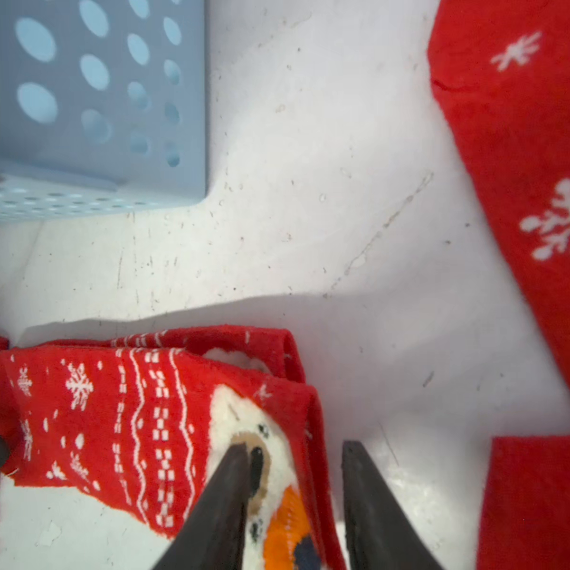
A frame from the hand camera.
Q1. If only the gripper can be moved, which way, right or left, should it go in the camera image to line up with the snowflake sock at (118, 418)? Answer in JSON.
A1. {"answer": "left"}

Q2. If the gripper moved sideways into the snowflake sock at (118, 418), which side of the gripper, left or right, would lead into the contact, as the camera sees it? Answer in JSON.
A2. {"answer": "left"}

Q3. Suppose the blue basket at (36, 109) gets flicked horizontally so it leaves the picture as soon as possible. Does it go right or left? Answer in JSON.
A3. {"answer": "left"}

